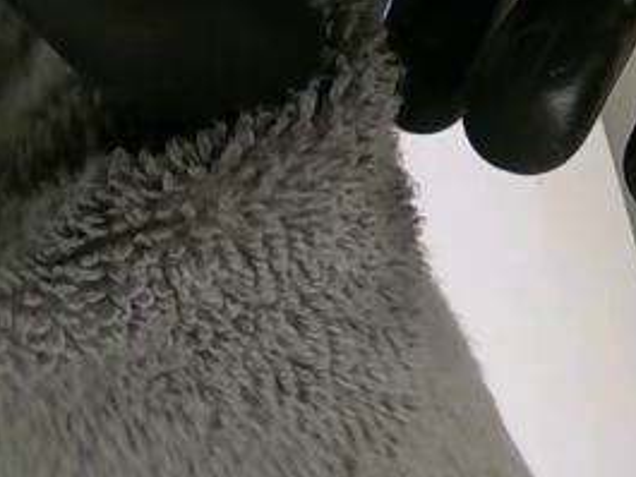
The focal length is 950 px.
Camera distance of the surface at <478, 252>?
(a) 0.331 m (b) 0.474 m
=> b
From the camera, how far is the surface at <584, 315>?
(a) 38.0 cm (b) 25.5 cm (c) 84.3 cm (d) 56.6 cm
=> d
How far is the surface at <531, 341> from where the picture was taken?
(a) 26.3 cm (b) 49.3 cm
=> b
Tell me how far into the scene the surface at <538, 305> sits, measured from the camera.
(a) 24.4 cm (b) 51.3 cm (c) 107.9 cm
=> b
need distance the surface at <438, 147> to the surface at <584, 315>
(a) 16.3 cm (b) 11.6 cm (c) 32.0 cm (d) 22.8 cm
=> a
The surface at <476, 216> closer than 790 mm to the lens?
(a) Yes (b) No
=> a
